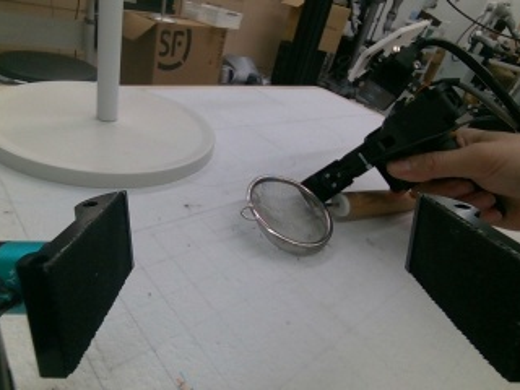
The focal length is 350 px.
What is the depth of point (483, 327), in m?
0.072
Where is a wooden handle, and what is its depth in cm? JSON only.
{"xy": [358, 205], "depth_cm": 29.8}
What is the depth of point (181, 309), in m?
0.185
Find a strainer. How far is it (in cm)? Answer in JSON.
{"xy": [290, 213], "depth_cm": 28.8}
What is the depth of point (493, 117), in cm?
28.0
